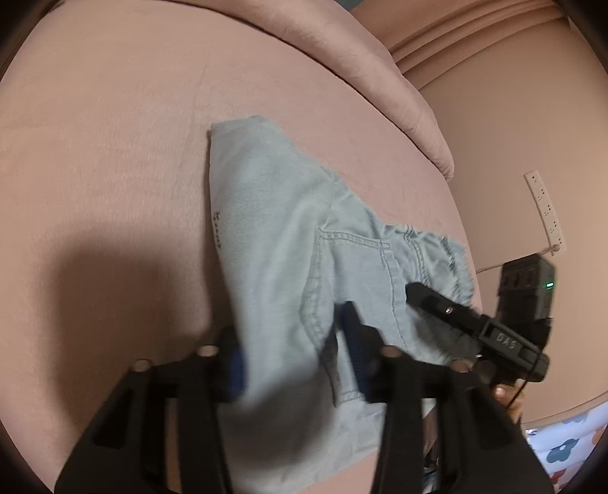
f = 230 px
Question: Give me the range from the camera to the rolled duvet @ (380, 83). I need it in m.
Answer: 0.379 m

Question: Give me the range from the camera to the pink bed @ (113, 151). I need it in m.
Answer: 0.090 m

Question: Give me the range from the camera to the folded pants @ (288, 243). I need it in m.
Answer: 0.122 m

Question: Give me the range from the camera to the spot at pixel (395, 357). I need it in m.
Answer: 0.073 m

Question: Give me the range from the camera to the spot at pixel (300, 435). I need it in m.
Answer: 0.093 m

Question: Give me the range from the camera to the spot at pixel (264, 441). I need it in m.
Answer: 0.085 m

